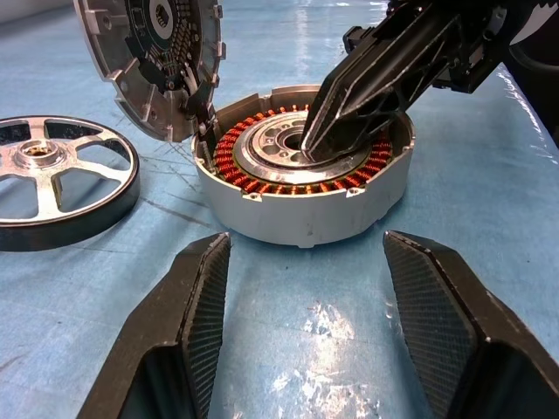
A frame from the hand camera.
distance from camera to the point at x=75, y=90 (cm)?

29.0 cm.

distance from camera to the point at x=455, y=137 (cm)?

19.3 cm.

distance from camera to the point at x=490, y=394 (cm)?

6.2 cm.

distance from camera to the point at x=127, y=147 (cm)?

17.7 cm.

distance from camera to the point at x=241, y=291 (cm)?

12.5 cm.

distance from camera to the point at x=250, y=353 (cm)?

10.6 cm.

